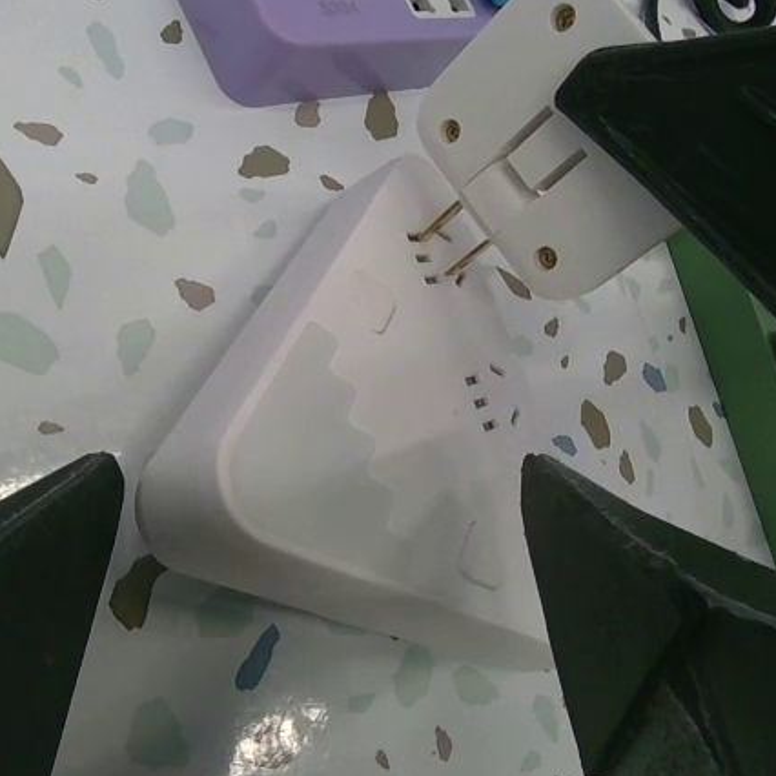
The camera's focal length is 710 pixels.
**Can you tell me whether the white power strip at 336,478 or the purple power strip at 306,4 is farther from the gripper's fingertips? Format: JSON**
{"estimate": "purple power strip"}

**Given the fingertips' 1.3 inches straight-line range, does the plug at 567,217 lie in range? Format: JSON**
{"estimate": false}

